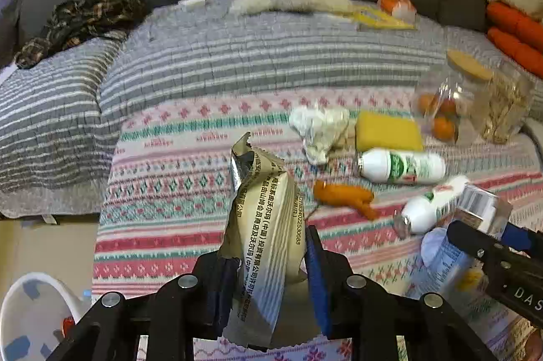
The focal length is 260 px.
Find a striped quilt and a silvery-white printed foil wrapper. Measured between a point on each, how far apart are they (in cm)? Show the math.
Striped quilt: pixel (166, 207), depth ≈ 25.3 cm
Silvery-white printed foil wrapper: pixel (265, 221), depth ≈ 10.8 cm
Gap in the image plane ≈ 11.2 cm
Depth gap = 25.3 − 10.8 = 14.5 cm
Distance = √(gap in the image plane² + depth gap²) = √(11.2² + 14.5²) = 18.3 cm
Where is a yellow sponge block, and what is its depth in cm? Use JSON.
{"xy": [379, 130], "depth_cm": 30.2}
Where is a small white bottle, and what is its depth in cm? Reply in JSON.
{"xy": [377, 164], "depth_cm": 27.0}
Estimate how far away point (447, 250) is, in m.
0.160
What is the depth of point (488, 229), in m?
0.136
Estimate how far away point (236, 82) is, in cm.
37.7
